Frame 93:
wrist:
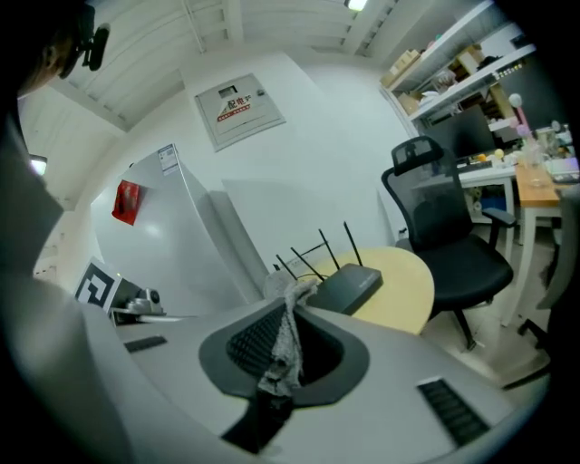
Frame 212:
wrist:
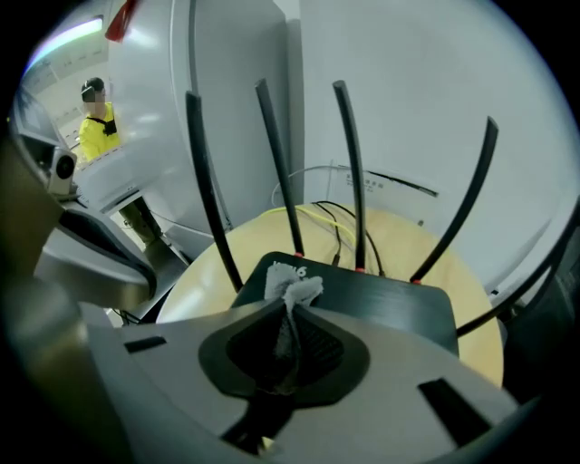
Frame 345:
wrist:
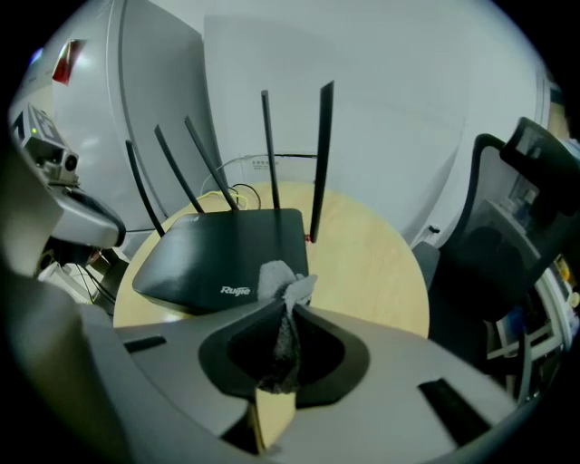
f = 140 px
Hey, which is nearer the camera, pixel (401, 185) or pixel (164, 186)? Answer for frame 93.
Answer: pixel (164, 186)
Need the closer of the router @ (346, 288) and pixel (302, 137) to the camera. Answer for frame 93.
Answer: the router @ (346, 288)
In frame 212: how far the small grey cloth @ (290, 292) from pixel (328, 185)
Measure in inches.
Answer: 15.6 inches
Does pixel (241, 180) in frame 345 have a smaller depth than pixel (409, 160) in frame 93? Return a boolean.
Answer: true
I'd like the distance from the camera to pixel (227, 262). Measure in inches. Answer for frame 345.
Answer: 6.2 inches
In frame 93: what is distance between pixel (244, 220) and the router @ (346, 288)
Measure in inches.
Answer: 24.6 inches
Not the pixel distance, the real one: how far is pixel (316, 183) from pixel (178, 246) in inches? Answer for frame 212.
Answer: 26.2 inches
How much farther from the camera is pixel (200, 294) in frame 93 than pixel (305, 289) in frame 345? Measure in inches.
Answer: 12.0 inches
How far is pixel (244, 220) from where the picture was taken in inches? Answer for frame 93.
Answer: 30.2 inches
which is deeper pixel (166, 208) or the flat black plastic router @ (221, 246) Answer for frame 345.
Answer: pixel (166, 208)
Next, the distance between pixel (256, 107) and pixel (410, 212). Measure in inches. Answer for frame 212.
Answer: 21.4 inches
